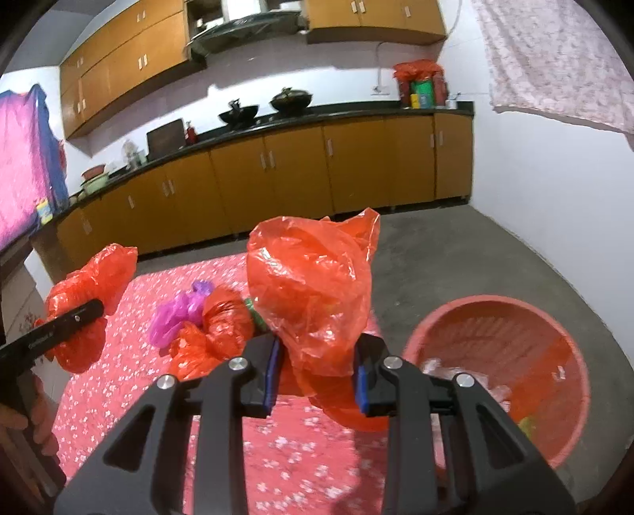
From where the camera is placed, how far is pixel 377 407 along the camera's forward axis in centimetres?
6.1

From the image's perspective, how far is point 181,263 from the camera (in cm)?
164.9

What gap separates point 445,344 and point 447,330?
31 mm

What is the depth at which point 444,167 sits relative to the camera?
1539mm

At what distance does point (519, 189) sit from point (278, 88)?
194.4cm

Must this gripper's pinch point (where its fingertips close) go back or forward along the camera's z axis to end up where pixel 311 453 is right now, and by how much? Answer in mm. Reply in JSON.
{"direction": "forward", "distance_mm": 37}

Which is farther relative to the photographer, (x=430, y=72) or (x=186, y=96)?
(x=186, y=96)

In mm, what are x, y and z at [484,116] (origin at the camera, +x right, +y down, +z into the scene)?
(1186, -989, 1188)

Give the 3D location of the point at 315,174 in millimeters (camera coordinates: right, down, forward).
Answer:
(-5, -545, 1546)

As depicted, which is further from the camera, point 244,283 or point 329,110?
point 329,110

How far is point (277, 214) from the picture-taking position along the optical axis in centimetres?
167.2

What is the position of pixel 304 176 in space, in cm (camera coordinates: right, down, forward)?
(-8.0, -53.2, 154.7)

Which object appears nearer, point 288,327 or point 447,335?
point 288,327

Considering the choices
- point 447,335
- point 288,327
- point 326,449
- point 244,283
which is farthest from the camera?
point 244,283

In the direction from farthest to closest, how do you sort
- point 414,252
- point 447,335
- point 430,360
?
point 414,252 > point 447,335 > point 430,360

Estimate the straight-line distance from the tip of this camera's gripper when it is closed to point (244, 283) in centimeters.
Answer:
32.7

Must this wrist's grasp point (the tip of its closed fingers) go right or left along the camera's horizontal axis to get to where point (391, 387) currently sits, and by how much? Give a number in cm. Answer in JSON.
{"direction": "right", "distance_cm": 2.3}

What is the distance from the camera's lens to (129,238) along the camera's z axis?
5.375ft

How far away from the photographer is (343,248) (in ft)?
0.324

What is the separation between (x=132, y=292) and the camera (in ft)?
1.503

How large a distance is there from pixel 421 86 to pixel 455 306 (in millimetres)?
1996

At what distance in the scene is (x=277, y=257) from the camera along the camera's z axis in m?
0.092

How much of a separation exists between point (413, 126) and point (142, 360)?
1783mm

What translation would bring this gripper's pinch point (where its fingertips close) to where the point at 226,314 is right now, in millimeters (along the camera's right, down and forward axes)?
(-109, 32, 144)

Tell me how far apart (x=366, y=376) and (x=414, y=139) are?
1.734 m

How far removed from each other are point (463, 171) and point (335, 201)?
3.455 feet

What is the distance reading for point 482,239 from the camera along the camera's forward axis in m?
1.285
